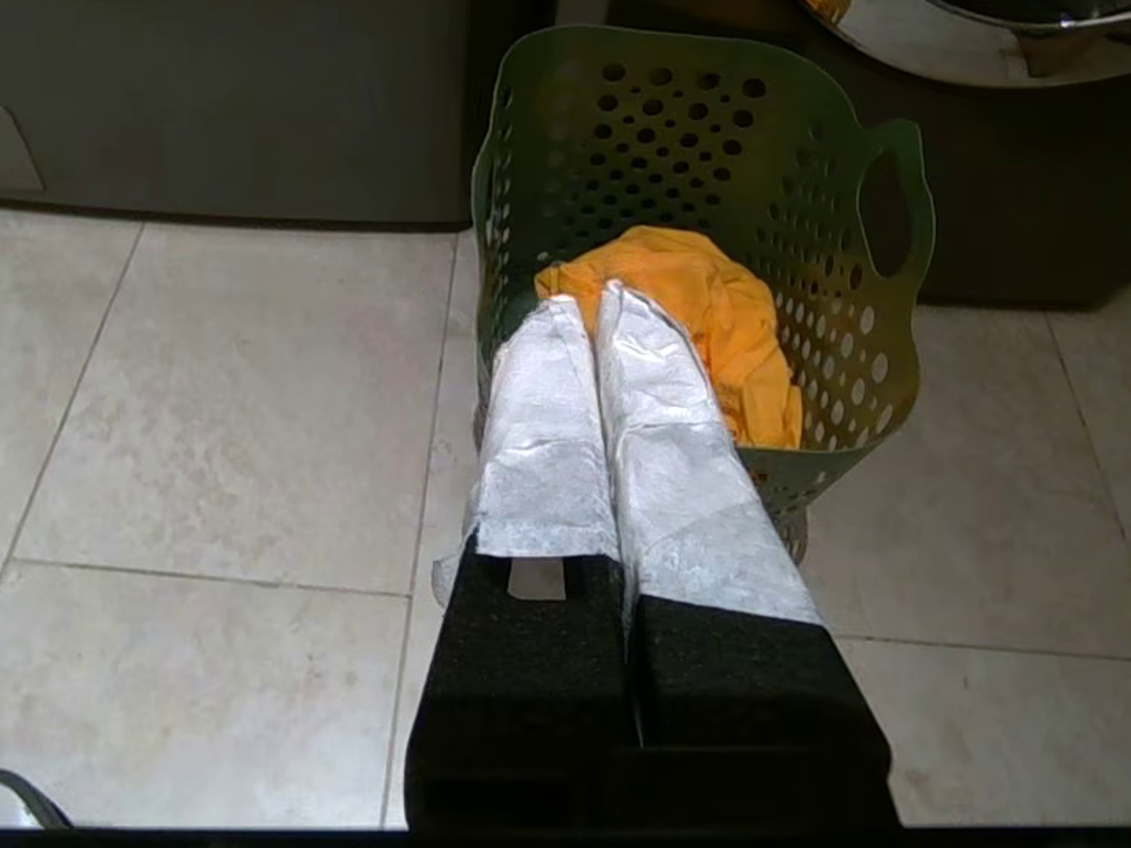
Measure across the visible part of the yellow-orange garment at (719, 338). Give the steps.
Actual span ≈ 20.4 cm
Endpoints: (597, 249), (800, 397)
Apparent span = √((800 - 597)² + (397 - 249)²) = 251 px
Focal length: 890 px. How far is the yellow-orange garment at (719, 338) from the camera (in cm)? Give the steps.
Depth = focal length × actual span / apparent span = 890 × 20.4 / 251 = 72.3 cm
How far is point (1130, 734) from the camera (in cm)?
74.2
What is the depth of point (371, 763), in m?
0.67
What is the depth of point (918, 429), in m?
0.90
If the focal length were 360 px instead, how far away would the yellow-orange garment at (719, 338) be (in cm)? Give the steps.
Depth = focal length × actual span / apparent span = 360 × 20.4 / 251 = 29.3 cm
